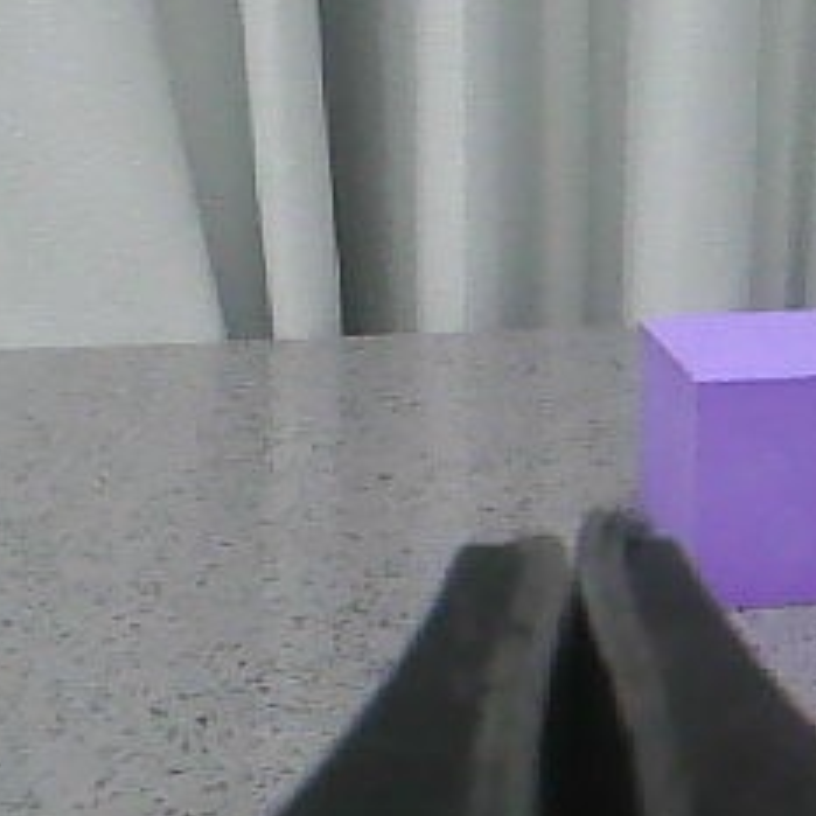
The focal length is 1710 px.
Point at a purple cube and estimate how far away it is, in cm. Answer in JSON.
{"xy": [789, 418], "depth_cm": 41.6}
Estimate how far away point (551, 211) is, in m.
0.71
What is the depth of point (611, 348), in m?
0.66
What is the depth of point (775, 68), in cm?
71.2
